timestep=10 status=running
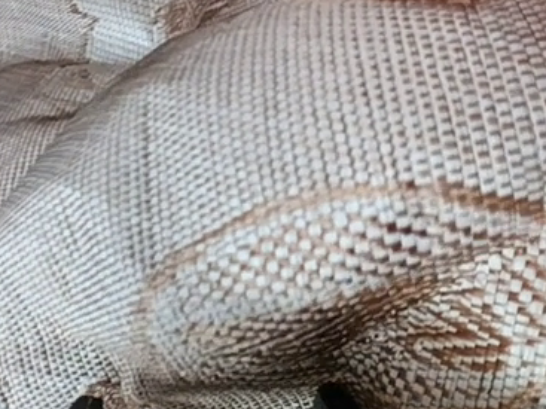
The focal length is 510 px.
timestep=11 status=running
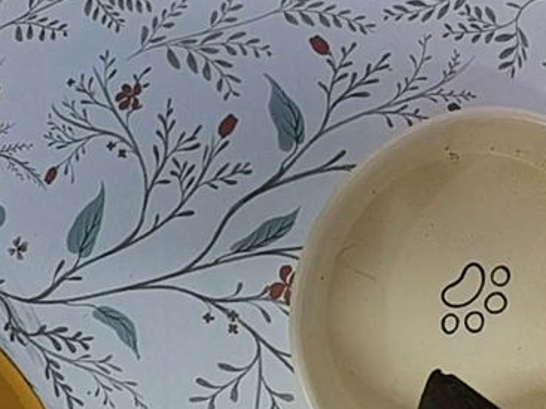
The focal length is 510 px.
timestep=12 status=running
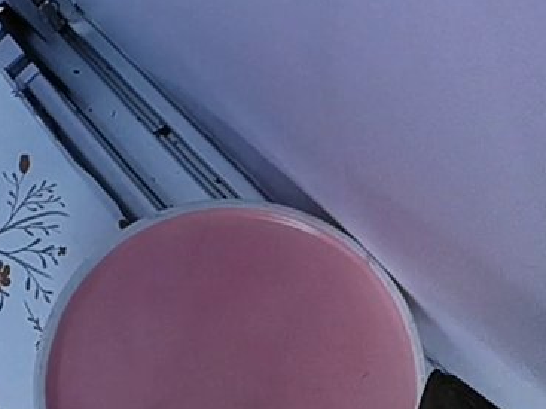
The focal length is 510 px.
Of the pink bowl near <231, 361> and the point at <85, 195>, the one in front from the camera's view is the pink bowl near <231, 361>.
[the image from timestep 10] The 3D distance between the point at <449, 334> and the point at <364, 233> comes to 0.019 m.
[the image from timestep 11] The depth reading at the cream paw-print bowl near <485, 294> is 0.170 m.
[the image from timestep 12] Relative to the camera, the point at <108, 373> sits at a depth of 0.141 m.
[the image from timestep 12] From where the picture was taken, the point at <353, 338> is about 0.160 m away.
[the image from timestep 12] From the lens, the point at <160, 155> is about 0.259 m away.
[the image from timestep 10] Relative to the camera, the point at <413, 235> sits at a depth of 0.070 m.
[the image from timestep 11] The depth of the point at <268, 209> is 0.196 m.
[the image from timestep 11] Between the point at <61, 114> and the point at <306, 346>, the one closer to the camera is the point at <306, 346>.
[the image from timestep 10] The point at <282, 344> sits 0.082 m from the camera.
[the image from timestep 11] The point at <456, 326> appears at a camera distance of 0.171 m.
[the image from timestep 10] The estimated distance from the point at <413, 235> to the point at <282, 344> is 0.029 m.
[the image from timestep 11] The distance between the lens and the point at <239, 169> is 0.200 m.
